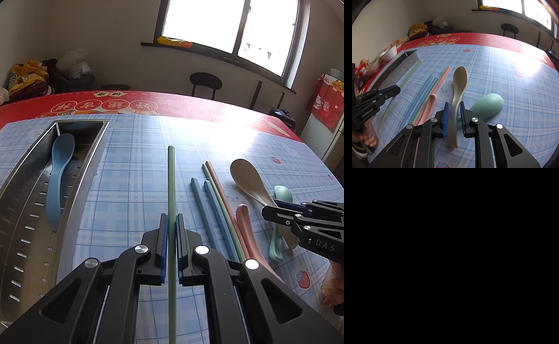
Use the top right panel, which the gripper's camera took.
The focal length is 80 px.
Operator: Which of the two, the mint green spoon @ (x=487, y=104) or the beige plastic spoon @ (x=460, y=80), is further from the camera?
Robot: the beige plastic spoon
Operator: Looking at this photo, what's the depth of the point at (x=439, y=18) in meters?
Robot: 0.759 metres
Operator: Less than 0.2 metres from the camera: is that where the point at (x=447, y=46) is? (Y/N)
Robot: N
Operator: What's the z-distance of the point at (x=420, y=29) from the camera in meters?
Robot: 0.724 metres
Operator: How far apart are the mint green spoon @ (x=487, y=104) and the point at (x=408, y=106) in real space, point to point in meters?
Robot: 0.155 metres
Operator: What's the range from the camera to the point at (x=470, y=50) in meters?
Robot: 0.248 metres
